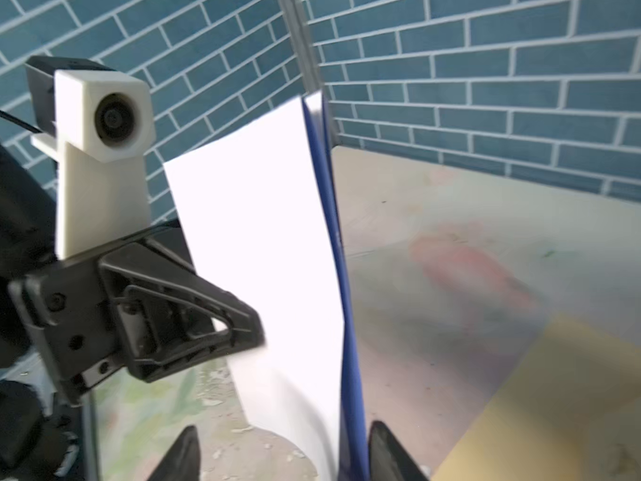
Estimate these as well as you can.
Measured from the camera, point <195, 273> is 14.3 centimetres away.
A straight line from point <136, 472> to point <228, 346> would be 37.3 centimetres long.
In this image, the depth of point <136, 472> is roughly 36.1 centimetres.
Seen from the camera, point <48, 103> lies at a depth of 12.3 centimetres.
The depth of point <637, 133> exceeds that of point <228, 346> by 29.8 centimetres.
Looking through the camera, point <92, 74> is about 12.4 centimetres away.
Relative to the camera, point <271, 234> sits at a depth of 10.9 centimetres.
